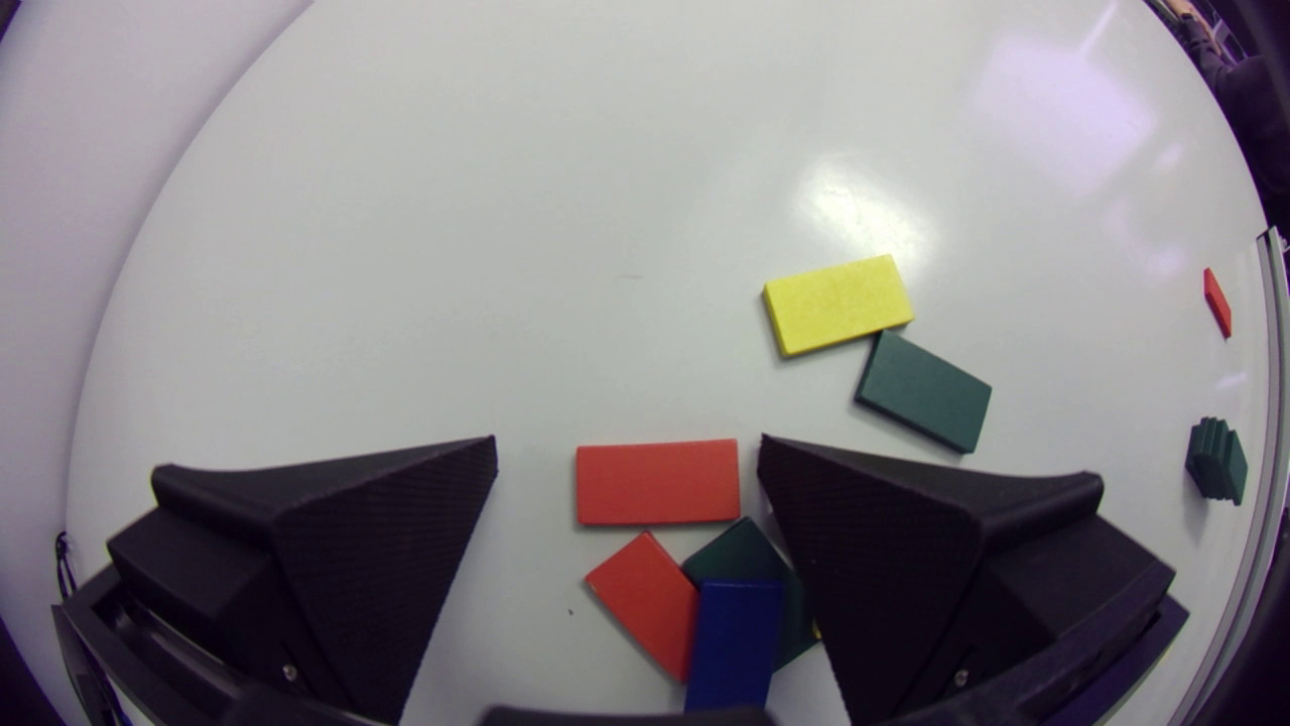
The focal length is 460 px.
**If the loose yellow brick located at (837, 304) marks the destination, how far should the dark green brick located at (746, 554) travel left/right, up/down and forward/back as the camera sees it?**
right: 2.7 centimetres / up: 6.4 centimetres / forward: 1.2 centimetres

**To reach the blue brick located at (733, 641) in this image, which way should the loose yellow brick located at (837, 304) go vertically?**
down

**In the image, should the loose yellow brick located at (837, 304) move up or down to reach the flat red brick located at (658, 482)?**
down

